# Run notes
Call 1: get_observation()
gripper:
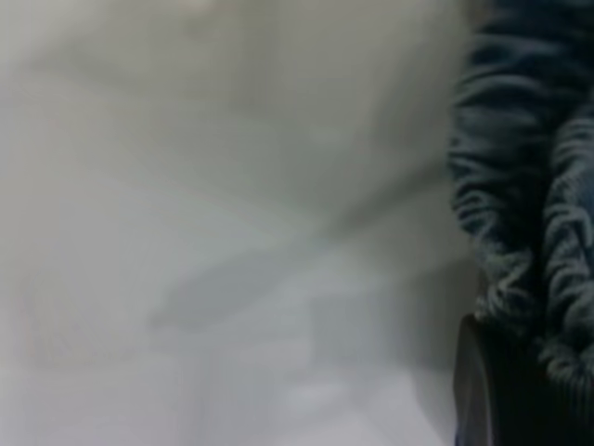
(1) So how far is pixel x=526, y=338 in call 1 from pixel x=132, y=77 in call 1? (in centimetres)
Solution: About 9.0 cm, straight-line.
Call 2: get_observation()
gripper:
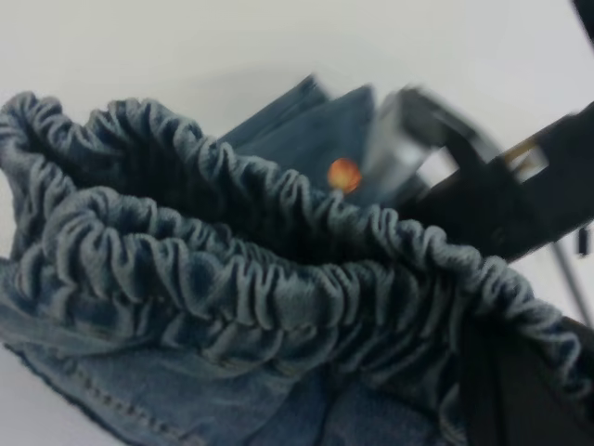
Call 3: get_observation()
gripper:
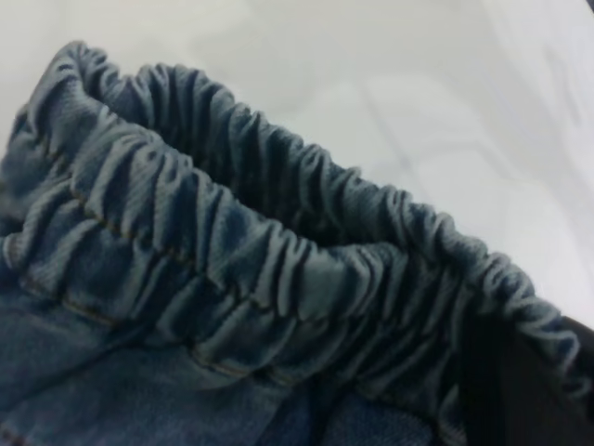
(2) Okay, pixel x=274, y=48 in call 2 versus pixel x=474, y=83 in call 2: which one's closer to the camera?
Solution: It's pixel x=274, y=48 in call 2.
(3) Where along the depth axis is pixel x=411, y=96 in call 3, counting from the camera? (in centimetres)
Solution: It's about 30.9 cm away.
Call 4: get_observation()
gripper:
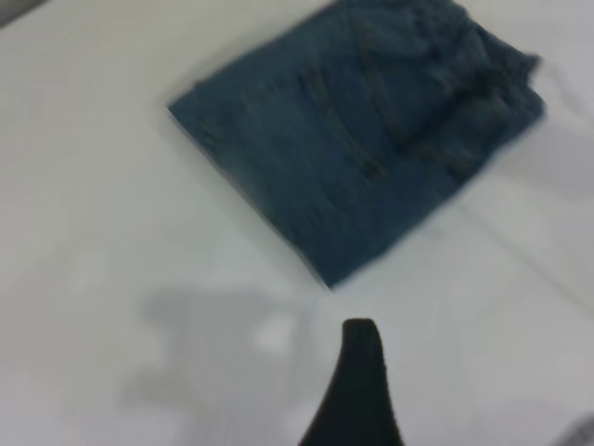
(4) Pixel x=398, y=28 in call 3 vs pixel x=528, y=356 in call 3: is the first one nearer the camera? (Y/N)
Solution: N
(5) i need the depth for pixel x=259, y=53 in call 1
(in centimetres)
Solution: Pixel x=259, y=53 in call 1 sits about 10.6 cm away.
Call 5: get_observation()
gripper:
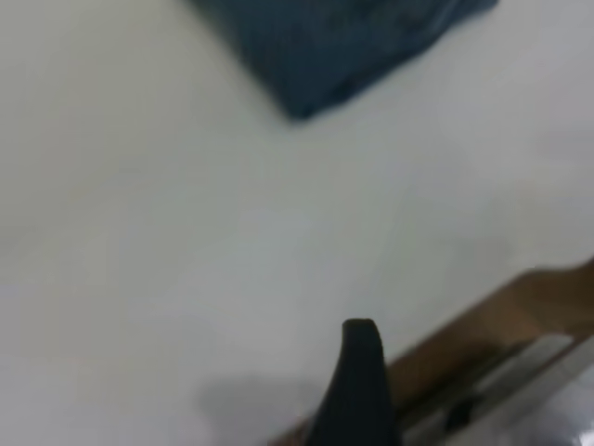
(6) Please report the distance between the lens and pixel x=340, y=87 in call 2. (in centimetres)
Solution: Estimated at 44.5 cm.
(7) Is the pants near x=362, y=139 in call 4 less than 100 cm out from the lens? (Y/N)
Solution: Y
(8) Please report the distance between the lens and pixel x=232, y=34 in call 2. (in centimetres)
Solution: Around 42.1 cm.
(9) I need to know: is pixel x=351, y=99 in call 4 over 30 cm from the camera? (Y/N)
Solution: Y
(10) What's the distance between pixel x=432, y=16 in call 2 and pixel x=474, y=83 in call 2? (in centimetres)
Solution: That's roughly 7.2 cm.
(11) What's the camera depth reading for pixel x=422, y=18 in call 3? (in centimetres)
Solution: Pixel x=422, y=18 in call 3 sits about 33.1 cm away.
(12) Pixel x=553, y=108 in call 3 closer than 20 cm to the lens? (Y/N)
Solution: N
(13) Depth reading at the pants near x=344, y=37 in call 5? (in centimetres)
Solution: The pants near x=344, y=37 in call 5 sits about 53.1 cm away.
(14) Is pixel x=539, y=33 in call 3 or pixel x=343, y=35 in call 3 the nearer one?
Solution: Closer: pixel x=343, y=35 in call 3
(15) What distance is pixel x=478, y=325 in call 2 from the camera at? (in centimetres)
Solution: Close to 11.9 cm.
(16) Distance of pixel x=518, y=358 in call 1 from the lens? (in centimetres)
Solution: Its depth is about 10.8 cm.
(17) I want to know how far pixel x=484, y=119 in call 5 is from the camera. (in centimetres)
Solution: Pixel x=484, y=119 in call 5 sits about 55.4 cm away.
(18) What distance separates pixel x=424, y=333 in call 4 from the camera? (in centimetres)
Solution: I'd estimate 46.8 cm.
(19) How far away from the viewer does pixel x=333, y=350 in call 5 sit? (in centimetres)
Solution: 47.4 cm from the camera.
